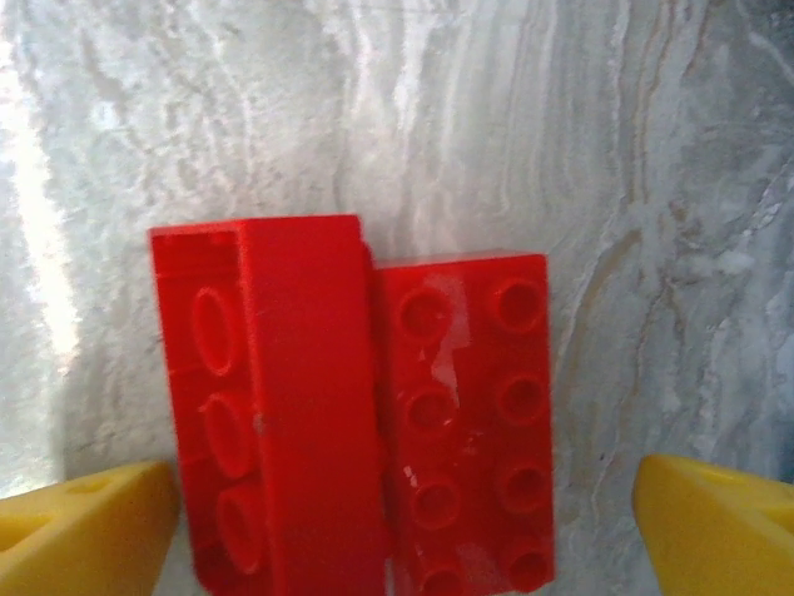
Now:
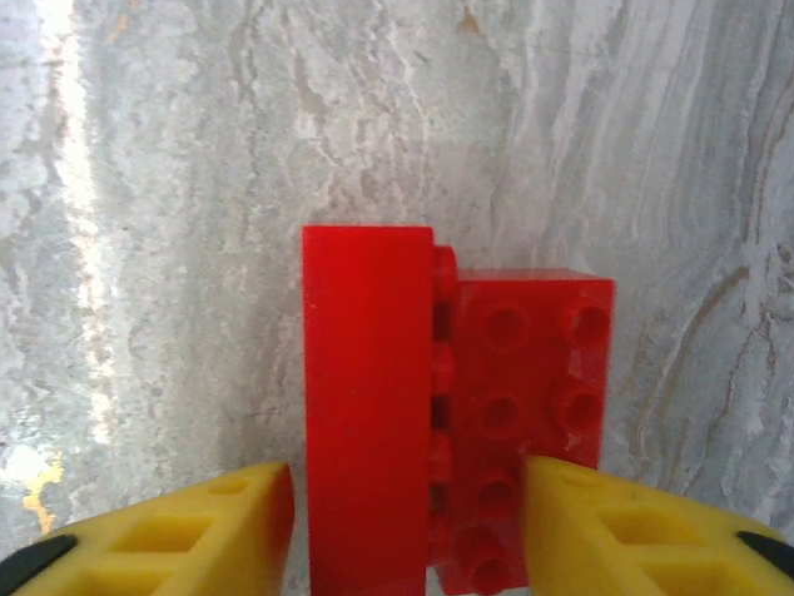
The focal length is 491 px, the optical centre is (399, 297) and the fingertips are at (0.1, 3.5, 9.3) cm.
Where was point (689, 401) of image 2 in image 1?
[594, 382]
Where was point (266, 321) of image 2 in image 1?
[89, 338]
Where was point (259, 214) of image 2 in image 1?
[65, 219]
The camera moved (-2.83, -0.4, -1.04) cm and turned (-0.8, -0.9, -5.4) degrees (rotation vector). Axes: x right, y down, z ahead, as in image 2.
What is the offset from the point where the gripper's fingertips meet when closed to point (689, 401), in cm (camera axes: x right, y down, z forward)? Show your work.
Same point in image 1: (594, 382)
Lens distortion: small
Corrected for the turn = (594, 382) rotated by (0.8, 0.9, 5.4) degrees = (594, 394)
Parallax in x = 594 − 689 = -95 px
Pixels from centre = 594 − 399 = 195 px
Depth = (focal length × move right − pixels from centre × move ahead) / parallax = (491 × (-2.83) − 195 × (-1.04)) / (-95) = (-1389.53 − (-202.8)) / (-95) = -1186.73 / (-95) = 12.5 cm
Right of the camera = (x − centre x) × depth / focal length = (689 − 399) × 12.5 / 491 = 7.4 cm
Down from the camera = (y − centre y) × depth / focal length = (401 − 297) × 12.5 / 491 = 2.6 cm
Offset = (right, down, depth) − fingertips = (7.4, 2.6, 12.5) − (0.1, 3.5, 9.3) = (7.3, -0.9, 3.2) cm
Between the fingers? no
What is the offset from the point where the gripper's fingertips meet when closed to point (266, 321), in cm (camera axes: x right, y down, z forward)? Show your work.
Same point in image 1: (89, 338)
Lens distortion: small
Corrected for the turn = (89, 338) rotated by (0.8, 0.9, 5.4) degrees = (98, 302)
Parallax in x = 98 − 266 = -168 px
Pixels from centre = 98 − 399 = -301 px
Depth = (focal length × move right − pixels from centre × move ahead) / parallax = (491 × (-2.83) − (-301) × (-1.04)) / (-168) = (-1389.53 − 313.04) / (-168) = -1702.57 / (-168) = 10.1 cm
Right of the camera = (x − centre x) × depth / focal length = (266 − 399) × 10.1 / 491 = -2.7 cm
Down from the camera = (y − centre y) × depth / focal length = (321 − 297) × 10.1 / 491 = 0.5 cm
Offset = (right, down, depth) − fingertips = (-2.7, 0.5, 10.1) − (0.1, 3.5, 9.3) = (-2.8, -3.0, 0.8) cm
Between the fingers? no
